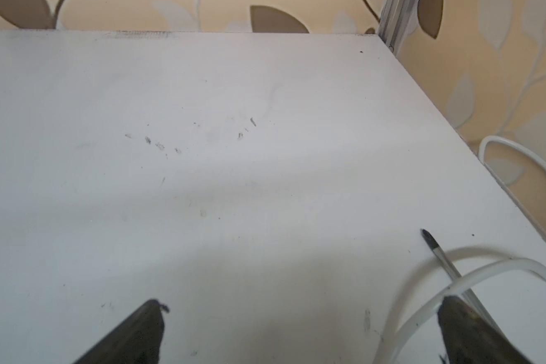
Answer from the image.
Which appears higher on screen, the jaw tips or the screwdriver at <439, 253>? the screwdriver at <439, 253>
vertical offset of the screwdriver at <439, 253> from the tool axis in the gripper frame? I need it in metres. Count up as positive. -0.066
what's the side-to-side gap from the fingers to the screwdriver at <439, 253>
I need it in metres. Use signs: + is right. 0.107
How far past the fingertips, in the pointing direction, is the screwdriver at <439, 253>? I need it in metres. 0.097
